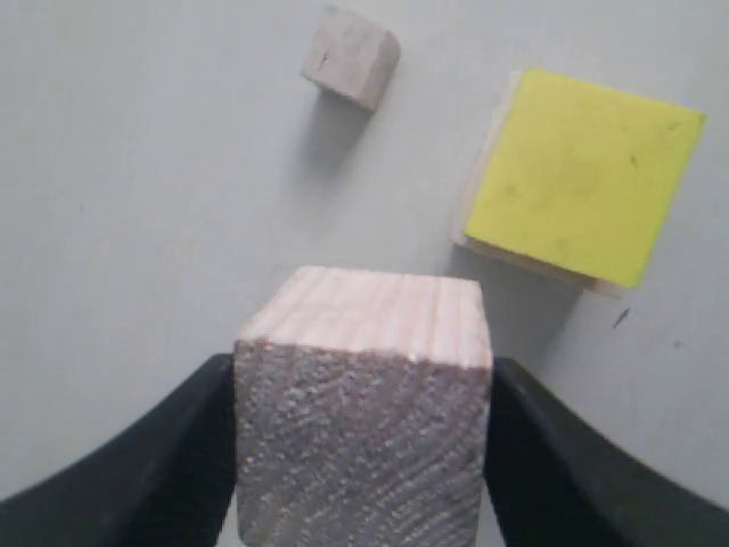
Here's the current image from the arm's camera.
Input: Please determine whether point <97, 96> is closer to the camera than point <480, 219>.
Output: no
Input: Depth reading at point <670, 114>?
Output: approx. 18.0cm
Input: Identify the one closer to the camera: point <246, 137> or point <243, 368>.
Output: point <243, 368>
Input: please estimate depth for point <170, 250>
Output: approx. 38.0cm
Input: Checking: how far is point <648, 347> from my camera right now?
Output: approx. 31.5cm
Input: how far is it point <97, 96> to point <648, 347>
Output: approx. 38.1cm
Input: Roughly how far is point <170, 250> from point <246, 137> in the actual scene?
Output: approx. 9.3cm
